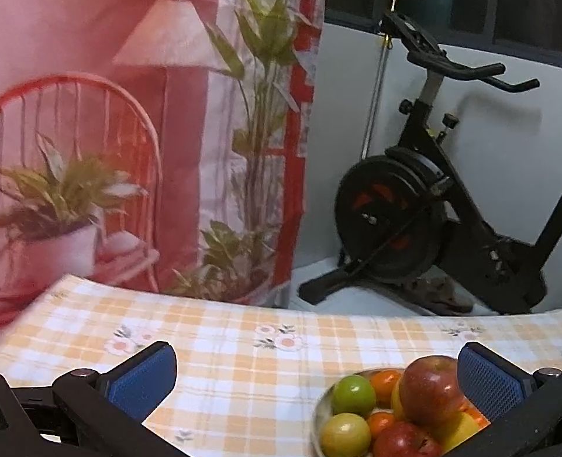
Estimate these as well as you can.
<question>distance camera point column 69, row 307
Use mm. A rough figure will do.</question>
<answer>556 millimeters</answer>
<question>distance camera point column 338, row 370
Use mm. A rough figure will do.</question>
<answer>499 millimeters</answer>
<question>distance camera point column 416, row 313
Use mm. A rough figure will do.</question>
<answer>1520 millimeters</answer>
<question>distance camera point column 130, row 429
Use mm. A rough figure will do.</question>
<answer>74 millimeters</answer>
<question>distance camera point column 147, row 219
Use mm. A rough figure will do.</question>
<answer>789 millimeters</answer>
